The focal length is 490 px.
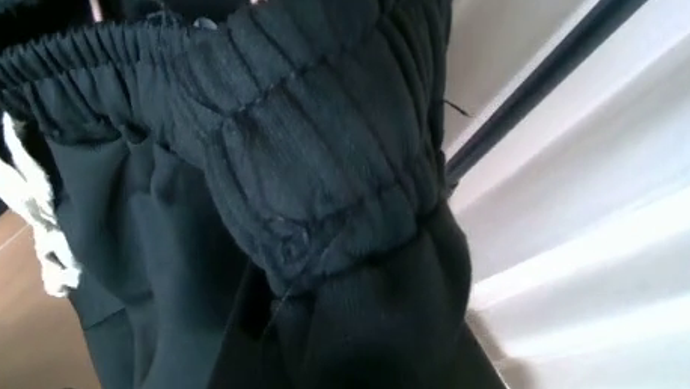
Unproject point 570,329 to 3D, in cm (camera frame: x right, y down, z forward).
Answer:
(39.8, 24.0, 89.3)

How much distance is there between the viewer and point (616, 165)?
65.3 cm

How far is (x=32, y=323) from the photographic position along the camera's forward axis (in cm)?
98.8

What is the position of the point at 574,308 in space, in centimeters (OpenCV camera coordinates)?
(38.7, 19.4, 85.4)

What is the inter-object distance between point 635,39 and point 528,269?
1.413 feet

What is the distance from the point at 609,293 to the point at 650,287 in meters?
0.064

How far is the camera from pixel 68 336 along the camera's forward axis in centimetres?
100.9

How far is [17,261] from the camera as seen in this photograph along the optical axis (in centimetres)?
103.0

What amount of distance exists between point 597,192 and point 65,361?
106.5cm

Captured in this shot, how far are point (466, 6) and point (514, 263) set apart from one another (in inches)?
18.03

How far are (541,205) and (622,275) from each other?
5.94 inches

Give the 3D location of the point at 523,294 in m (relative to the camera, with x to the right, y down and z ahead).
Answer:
(0.325, 0.184, 0.917)

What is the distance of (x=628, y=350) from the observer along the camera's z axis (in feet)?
2.740

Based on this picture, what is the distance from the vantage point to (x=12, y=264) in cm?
102.3

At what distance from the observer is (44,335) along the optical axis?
0.988m

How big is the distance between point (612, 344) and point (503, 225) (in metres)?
0.270

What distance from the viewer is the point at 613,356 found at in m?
0.864

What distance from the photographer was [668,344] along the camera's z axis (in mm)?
781
